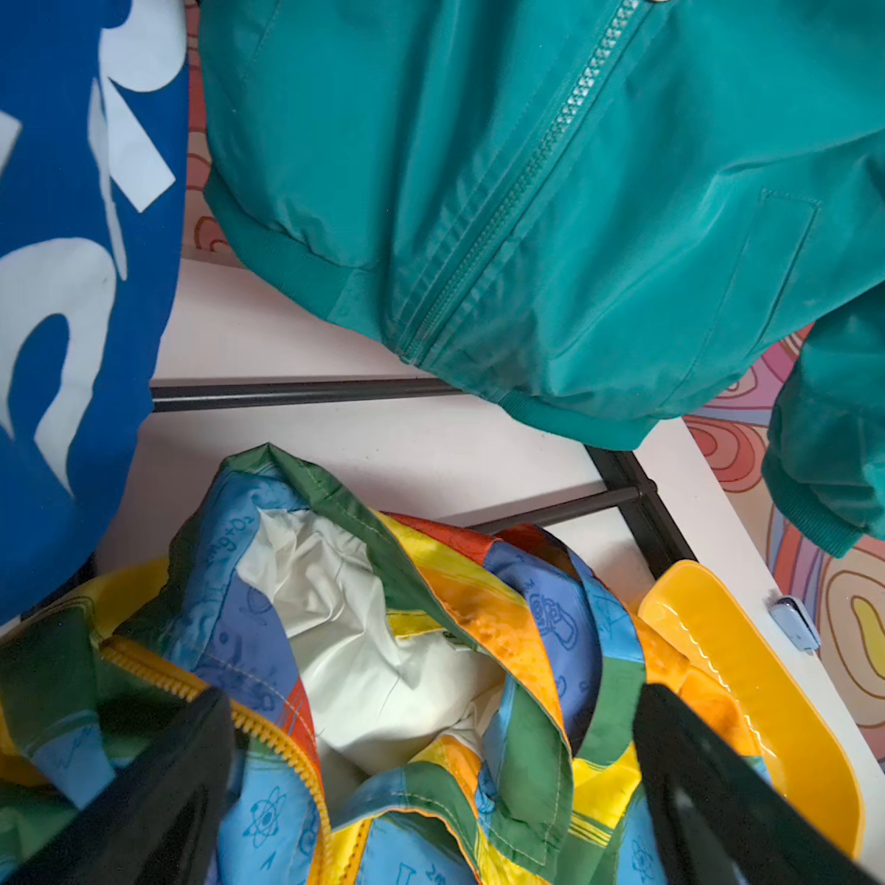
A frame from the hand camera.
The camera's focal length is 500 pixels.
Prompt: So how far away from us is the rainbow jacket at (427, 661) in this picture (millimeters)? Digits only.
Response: 273

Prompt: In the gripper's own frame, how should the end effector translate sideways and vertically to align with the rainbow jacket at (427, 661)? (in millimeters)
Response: 3 to the left, 139 down

